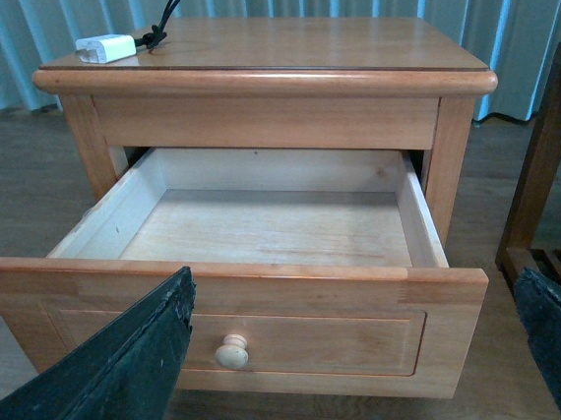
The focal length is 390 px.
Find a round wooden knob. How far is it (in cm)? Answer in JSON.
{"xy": [230, 355], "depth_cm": 29.2}
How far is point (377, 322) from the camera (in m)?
0.291
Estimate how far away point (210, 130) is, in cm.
43.6
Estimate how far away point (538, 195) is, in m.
0.756
